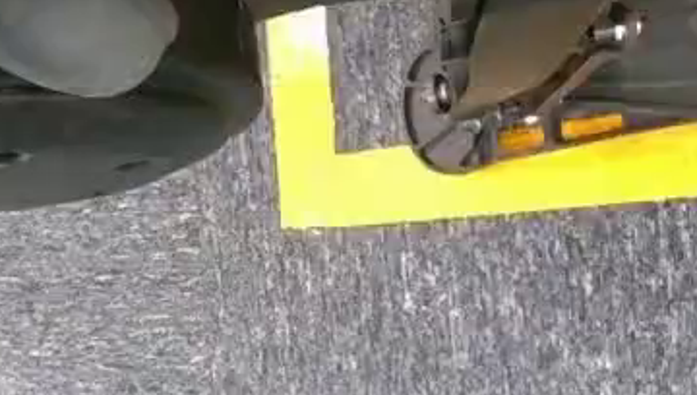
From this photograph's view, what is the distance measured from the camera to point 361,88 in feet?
2.308

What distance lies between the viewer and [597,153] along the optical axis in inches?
24.13

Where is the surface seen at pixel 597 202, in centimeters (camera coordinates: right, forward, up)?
(16.3, 61.2, -0.5)

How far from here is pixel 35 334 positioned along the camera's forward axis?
34.50 inches

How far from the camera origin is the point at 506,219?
25.36 inches

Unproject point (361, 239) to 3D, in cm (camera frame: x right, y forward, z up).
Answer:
(0.8, 70.0, -3.5)

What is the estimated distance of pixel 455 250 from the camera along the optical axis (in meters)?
0.661

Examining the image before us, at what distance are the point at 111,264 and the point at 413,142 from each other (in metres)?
0.348

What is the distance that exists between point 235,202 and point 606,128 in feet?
1.048

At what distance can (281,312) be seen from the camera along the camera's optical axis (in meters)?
0.734

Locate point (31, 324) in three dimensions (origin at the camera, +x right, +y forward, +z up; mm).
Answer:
(-350, 879, -139)

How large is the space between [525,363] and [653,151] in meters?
0.167

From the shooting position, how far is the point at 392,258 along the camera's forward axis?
0.687 meters

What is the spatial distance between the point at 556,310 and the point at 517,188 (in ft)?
0.297

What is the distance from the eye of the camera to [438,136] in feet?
2.139

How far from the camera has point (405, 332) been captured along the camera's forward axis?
679mm

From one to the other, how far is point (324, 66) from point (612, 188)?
0.817 ft

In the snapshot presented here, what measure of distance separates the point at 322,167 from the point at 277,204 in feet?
0.179
